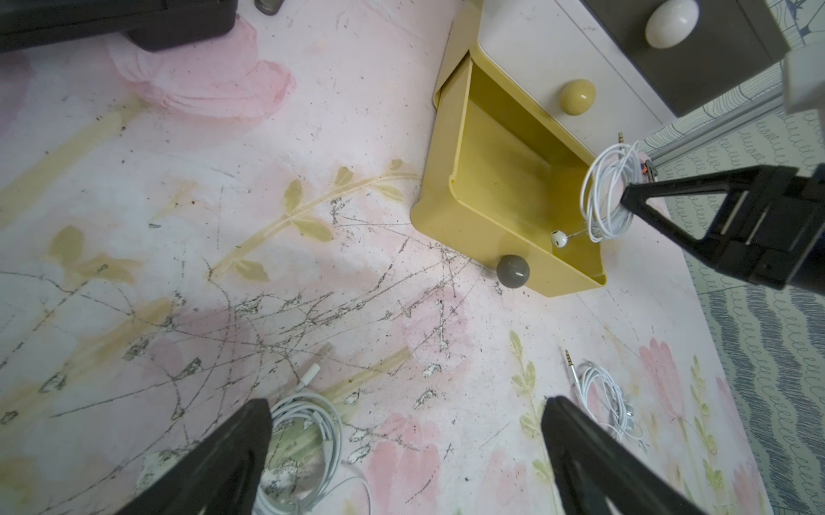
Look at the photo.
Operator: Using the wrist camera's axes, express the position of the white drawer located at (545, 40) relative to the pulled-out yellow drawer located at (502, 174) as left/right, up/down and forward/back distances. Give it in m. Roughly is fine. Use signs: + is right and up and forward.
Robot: (0.00, 0.08, -0.10)
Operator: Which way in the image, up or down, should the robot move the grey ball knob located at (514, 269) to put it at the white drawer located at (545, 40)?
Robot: up
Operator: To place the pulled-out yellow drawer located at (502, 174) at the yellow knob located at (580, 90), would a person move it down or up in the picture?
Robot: up
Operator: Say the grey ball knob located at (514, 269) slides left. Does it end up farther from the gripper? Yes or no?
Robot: No.
